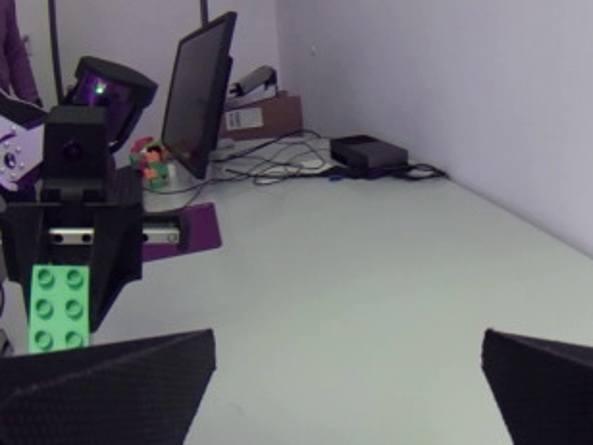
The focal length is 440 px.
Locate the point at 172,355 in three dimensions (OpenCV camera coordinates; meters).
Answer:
(-0.029, 0.030, 0.094)

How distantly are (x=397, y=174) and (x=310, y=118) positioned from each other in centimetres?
121.9

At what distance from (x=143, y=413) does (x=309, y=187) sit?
0.959 meters

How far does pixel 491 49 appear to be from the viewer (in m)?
0.745

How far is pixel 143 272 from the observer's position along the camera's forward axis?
2.297 feet

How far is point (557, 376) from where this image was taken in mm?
70

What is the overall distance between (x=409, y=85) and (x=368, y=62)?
0.924 ft

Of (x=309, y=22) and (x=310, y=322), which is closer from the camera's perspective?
(x=310, y=322)

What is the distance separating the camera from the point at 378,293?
1.886 ft

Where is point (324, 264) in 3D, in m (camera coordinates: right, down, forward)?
(0.042, 0.065, 0.670)

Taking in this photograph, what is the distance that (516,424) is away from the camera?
83 millimetres

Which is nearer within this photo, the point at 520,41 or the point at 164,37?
the point at 520,41

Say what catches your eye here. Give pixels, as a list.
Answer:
- green brick [56,305]

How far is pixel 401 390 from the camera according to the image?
0.403 meters

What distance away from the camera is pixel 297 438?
0.362m

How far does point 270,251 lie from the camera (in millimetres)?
733

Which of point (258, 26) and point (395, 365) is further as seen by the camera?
point (258, 26)

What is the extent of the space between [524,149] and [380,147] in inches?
17.14
